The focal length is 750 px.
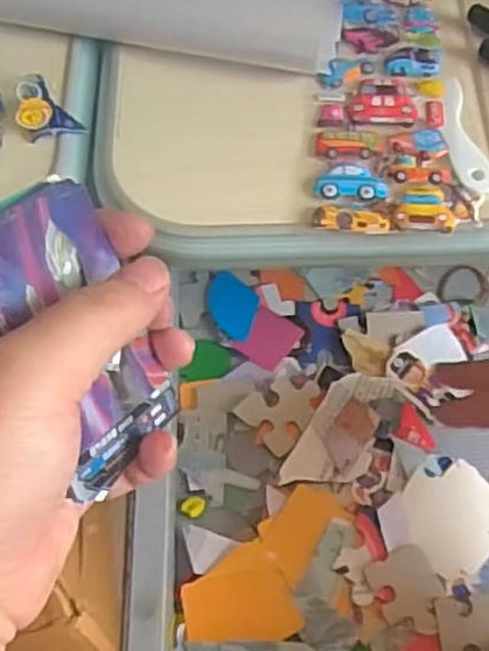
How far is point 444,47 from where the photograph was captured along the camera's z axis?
346 mm

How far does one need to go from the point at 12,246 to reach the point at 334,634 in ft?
0.759

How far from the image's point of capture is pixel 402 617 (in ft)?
1.127

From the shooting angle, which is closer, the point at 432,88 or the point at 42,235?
the point at 42,235

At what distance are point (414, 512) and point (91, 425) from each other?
202 mm

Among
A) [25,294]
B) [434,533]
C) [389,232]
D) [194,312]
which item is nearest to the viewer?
[25,294]

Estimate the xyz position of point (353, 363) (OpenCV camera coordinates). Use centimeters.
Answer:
(6.0, 2.1, 40.9)

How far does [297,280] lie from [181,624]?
197 millimetres

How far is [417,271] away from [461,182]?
0.133 meters

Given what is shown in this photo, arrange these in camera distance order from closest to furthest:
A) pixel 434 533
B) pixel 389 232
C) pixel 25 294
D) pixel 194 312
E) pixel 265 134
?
pixel 25 294
pixel 389 232
pixel 265 134
pixel 434 533
pixel 194 312

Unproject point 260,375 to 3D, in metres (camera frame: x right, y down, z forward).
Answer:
(0.009, 0.027, 0.404)

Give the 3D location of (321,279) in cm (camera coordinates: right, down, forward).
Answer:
(4.4, -2.6, 42.8)

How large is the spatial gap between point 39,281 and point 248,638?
20.8 centimetres

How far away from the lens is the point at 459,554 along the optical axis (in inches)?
14.23

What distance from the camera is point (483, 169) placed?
1.016 ft

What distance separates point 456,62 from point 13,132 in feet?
0.657

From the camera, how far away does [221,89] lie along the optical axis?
0.342 m

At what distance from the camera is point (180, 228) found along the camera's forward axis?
0.304 metres

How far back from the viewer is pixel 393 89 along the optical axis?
0.333 meters

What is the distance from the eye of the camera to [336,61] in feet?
1.125

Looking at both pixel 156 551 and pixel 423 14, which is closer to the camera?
pixel 156 551

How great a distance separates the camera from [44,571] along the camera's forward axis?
20.7 centimetres

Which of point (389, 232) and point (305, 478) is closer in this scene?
point (389, 232)
